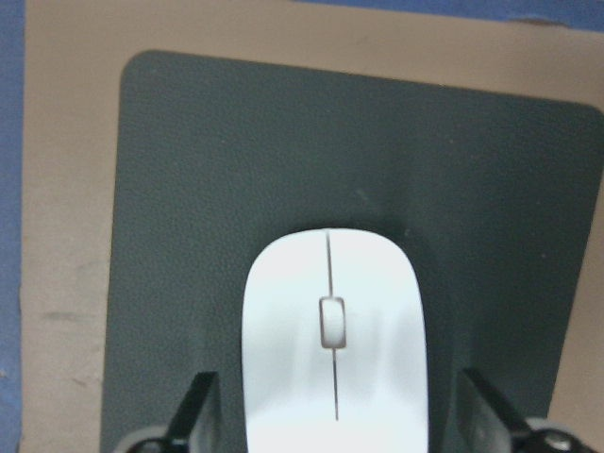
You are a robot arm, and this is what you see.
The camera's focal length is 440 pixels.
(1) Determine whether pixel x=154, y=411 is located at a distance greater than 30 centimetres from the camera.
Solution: no
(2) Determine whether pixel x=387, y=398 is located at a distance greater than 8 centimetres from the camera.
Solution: yes
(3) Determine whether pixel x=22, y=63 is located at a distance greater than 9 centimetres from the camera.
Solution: yes
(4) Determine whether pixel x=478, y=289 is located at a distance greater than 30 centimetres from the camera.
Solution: no
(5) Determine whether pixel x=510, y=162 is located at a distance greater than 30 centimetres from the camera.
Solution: no
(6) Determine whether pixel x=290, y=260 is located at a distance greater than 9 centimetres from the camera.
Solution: yes
